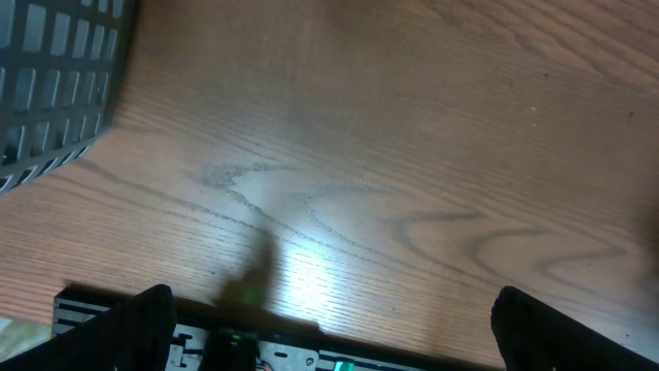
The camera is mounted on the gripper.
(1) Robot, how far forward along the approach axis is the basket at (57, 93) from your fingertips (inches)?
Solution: It's 6.4 inches.
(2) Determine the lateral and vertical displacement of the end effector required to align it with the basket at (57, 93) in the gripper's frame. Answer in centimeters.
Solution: The gripper should go 18.9 centimeters to the left and 2.9 centimeters up.
